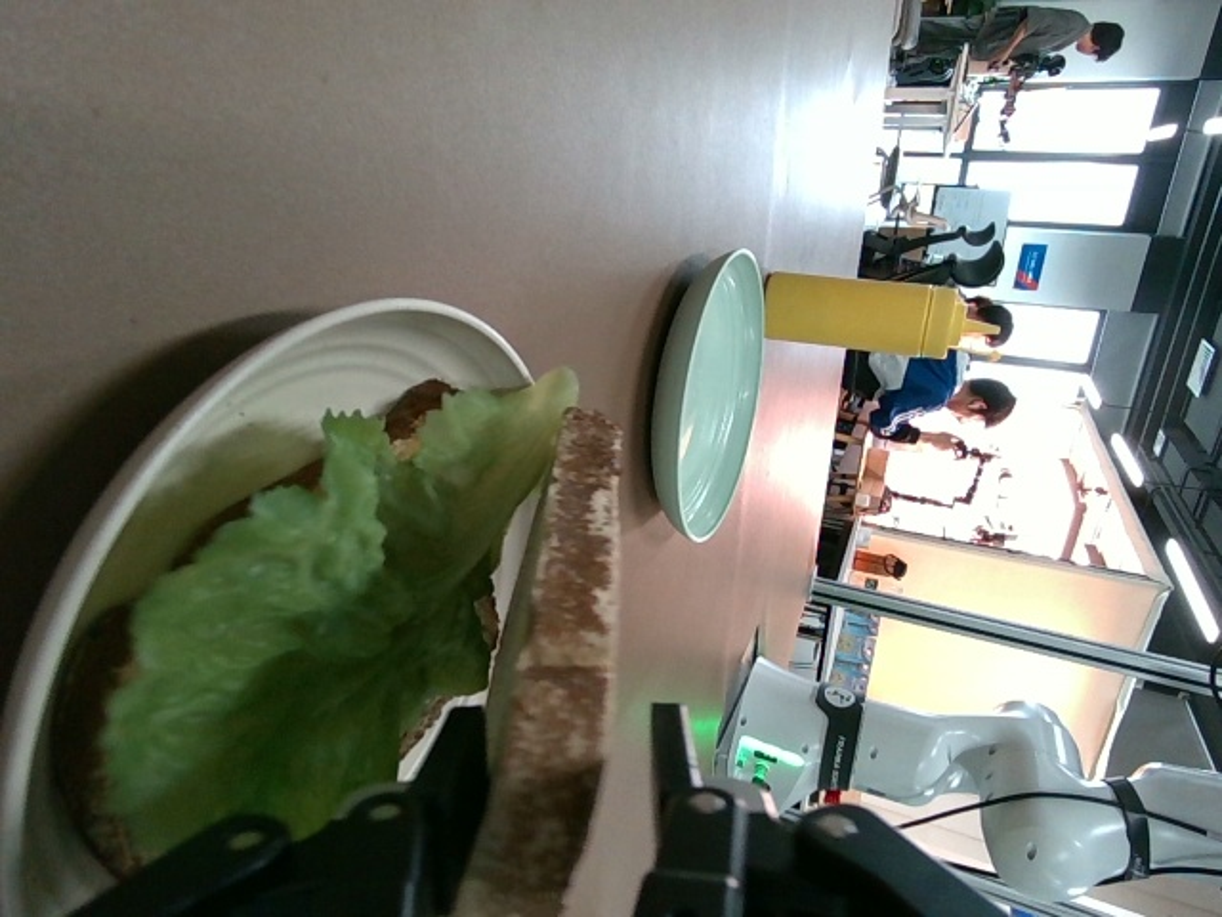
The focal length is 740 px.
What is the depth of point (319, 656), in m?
0.164
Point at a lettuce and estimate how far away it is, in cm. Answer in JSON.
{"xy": [316, 612], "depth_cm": 15.8}
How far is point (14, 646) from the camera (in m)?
0.143
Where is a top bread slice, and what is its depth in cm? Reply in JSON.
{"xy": [552, 669], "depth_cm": 12.7}
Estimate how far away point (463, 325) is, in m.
0.218
